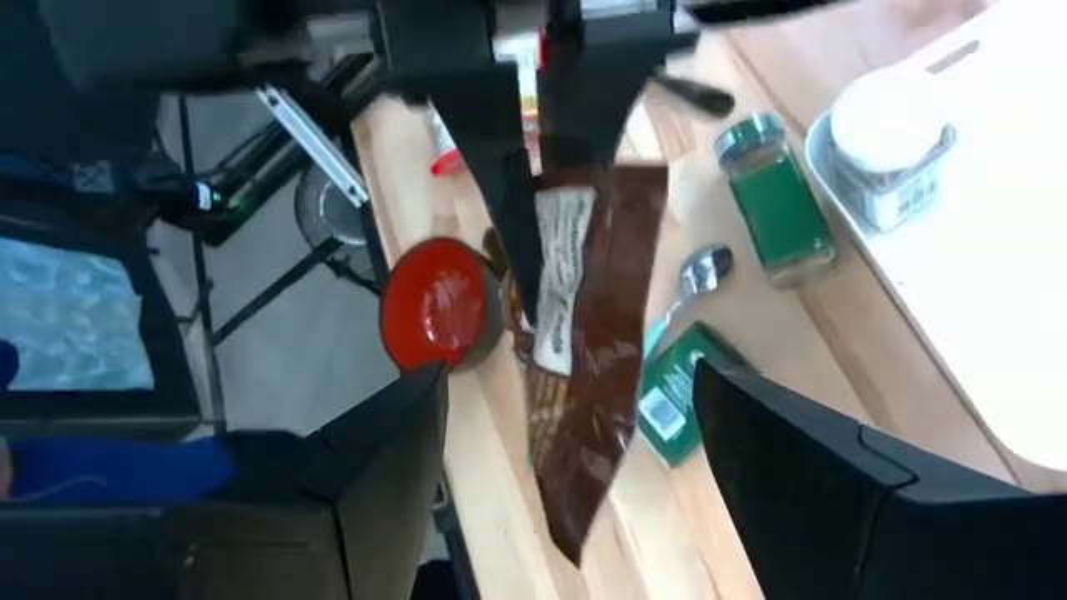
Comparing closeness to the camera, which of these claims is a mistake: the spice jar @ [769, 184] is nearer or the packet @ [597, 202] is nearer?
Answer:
The spice jar is nearer.
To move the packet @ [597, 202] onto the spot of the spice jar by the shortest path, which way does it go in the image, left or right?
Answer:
Right.
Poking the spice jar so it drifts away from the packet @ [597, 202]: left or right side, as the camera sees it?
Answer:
Left.
